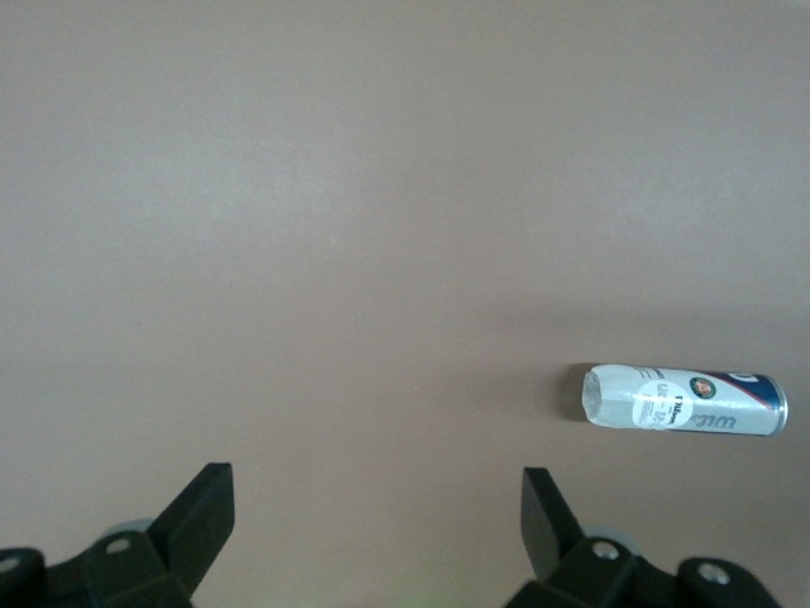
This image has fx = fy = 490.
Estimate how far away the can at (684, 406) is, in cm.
56.4
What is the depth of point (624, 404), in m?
0.554
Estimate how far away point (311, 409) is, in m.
0.626
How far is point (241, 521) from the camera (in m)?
0.647
